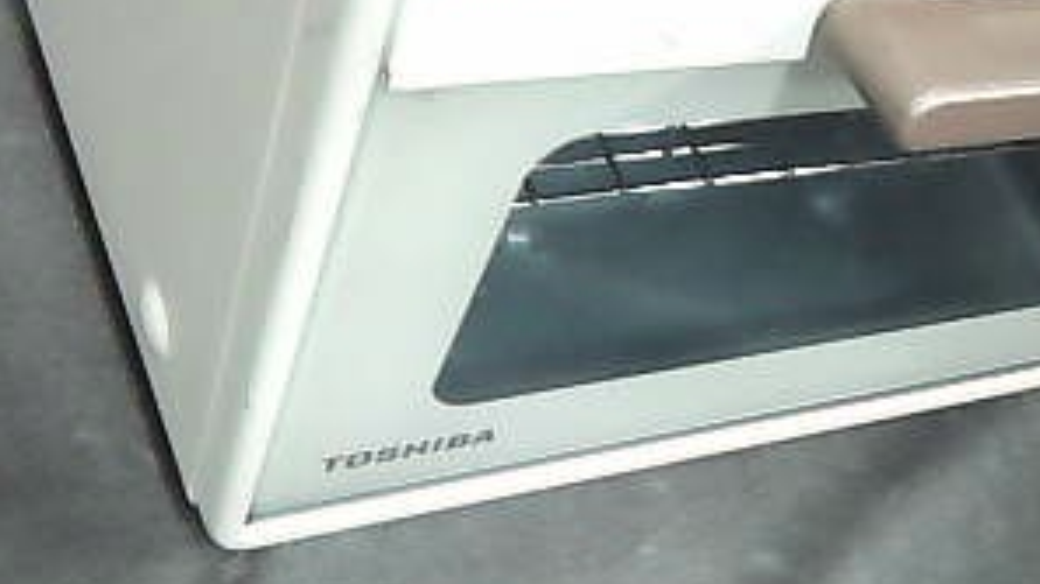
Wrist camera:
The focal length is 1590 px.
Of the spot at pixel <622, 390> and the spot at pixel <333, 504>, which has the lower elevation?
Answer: the spot at pixel <333, 504>
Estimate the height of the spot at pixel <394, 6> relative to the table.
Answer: 19.4 cm
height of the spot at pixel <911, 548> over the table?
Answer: 0.0 cm
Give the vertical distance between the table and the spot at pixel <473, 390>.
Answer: 7.5 cm
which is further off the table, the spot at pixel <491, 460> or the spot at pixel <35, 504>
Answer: the spot at pixel <491, 460>
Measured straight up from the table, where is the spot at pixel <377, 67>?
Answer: 18.2 cm
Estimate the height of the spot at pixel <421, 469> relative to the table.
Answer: 4.6 cm
